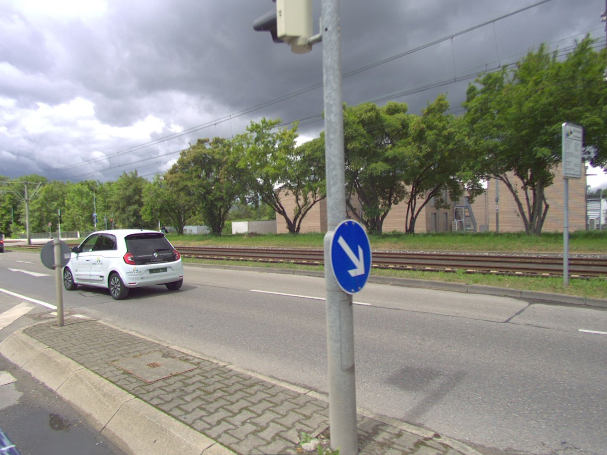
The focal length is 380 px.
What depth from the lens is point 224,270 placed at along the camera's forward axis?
44.0 feet

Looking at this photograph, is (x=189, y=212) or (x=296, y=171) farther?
(x=189, y=212)

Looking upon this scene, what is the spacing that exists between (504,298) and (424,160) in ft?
45.5

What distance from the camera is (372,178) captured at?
21.9 meters

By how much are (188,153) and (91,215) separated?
1842 inches

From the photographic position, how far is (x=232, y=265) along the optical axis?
13.8 metres

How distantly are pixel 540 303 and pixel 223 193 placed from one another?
92.1ft

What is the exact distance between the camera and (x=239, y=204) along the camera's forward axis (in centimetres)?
2874

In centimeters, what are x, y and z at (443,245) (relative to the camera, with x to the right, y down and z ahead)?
(657, 83, 1839)

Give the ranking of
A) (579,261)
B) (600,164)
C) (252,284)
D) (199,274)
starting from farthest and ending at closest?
(600,164) > (579,261) > (252,284) > (199,274)

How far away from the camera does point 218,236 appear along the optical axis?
31590 mm

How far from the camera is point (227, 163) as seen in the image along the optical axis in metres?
27.6

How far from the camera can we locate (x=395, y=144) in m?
21.4

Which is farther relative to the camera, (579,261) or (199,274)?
(579,261)

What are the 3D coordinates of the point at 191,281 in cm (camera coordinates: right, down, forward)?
(-248, 115, 822)

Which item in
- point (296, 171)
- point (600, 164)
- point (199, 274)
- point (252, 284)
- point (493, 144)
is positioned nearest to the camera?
point (199, 274)

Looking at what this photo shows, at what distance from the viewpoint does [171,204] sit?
36677 mm

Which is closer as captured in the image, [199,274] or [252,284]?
[199,274]

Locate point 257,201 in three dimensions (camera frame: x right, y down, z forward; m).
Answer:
(-4.05, -2.19, 32.68)

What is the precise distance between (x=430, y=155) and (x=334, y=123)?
873 inches

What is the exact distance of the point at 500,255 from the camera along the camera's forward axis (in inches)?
607

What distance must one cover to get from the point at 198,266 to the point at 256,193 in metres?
22.1

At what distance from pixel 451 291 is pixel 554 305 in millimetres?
1918
